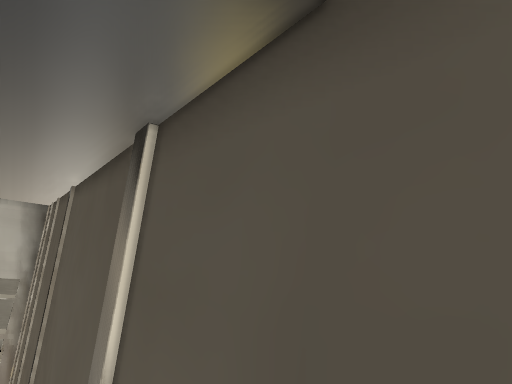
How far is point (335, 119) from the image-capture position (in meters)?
0.116

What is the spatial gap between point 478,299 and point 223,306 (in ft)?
0.360

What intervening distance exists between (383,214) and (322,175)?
0.095 feet

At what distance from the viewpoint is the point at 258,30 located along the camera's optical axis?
0.157 metres

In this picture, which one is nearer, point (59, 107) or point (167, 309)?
point (167, 309)

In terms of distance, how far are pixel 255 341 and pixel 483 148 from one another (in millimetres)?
102

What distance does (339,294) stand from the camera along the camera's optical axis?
0.100 metres

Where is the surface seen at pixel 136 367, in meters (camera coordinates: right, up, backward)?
(-0.087, -0.127, -0.238)

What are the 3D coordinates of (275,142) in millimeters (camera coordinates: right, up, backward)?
(9, 22, -144)

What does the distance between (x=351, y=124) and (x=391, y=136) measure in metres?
0.017

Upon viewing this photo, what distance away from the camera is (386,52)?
0.102m

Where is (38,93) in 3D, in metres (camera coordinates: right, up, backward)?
(-0.183, 0.083, -0.276)

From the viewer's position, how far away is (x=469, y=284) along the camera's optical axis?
0.071m

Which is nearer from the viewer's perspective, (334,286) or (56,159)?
(334,286)

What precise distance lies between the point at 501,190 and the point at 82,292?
22.25 inches

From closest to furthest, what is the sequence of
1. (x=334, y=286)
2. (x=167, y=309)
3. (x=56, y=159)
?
(x=334, y=286) → (x=167, y=309) → (x=56, y=159)

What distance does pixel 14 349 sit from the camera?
2.982 metres

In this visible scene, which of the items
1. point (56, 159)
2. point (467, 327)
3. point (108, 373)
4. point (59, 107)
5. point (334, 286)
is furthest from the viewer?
point (56, 159)

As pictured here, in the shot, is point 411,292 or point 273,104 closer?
point 411,292

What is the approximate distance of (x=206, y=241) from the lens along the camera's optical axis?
0.182 m

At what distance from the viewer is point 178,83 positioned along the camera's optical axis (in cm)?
22.4

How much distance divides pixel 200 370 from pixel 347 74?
0.487 feet

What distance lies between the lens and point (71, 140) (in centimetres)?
42.7
